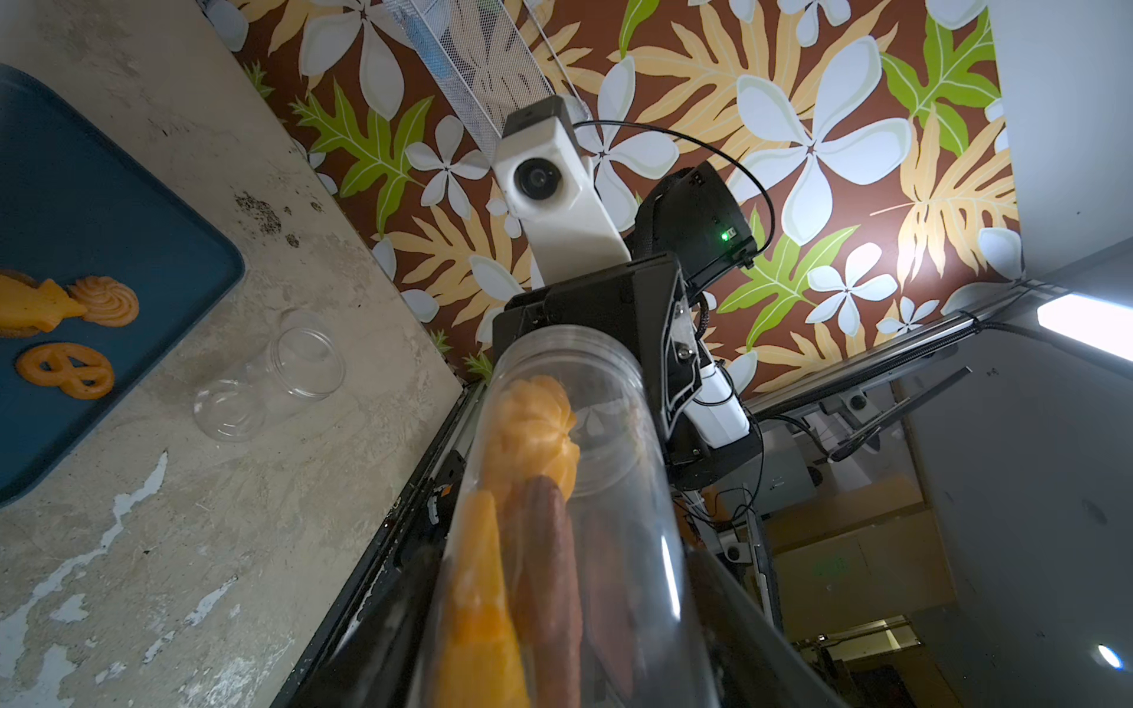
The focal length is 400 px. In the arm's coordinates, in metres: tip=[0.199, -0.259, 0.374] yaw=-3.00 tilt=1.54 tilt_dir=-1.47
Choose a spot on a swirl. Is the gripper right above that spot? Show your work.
Swirl: at (108, 298)
Where the gripper would land: (564, 574)
Error right in the picture ≈ -0.168 m
Error up in the picture ≈ 0.241 m
Picture right, in the arm's axes = (cos(yaw), sin(yaw)) = (cos(-3.00), sin(-3.00)) = (-0.990, -0.141)
Picture up, in the arm's axes = (-sin(yaw), cos(yaw)) = (0.141, -0.990)
Move = error right * picture right + error up * picture up = -0.168 * (-0.990, -0.141) + 0.241 * (0.141, -0.990) = (0.200, -0.215) m
Target = tip + move = (0.199, -0.259) + (0.200, -0.215) = (0.399, -0.474) m
Distance to move = sqrt(0.200^2 + (-0.215)^2) = 0.294 m
Lined up (within 0.02 m)? 0.294 >= 0.02, so no
